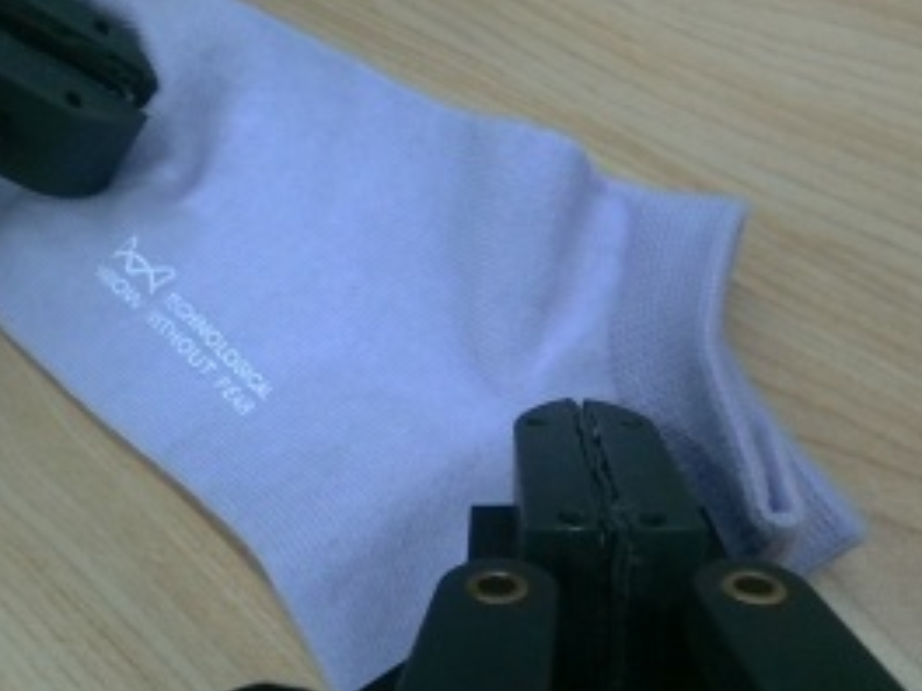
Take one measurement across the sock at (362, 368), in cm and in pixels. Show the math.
Physical size ≈ 7.9 cm
Edges: (211, 507), (589, 161)
Size in the image = √((589 - 211)² + (507 - 161)²) = 512 px
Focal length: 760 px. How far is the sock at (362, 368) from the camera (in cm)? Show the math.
Depth = focal length · physical size / size in the image = 760 · 7.9 / 512 = 11.7 cm
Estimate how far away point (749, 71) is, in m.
0.152
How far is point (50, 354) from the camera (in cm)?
13.6
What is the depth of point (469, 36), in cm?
16.3
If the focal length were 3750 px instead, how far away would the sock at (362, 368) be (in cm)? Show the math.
Depth = focal length · physical size / size in the image = 3750 · 7.9 / 512 = 57.9 cm
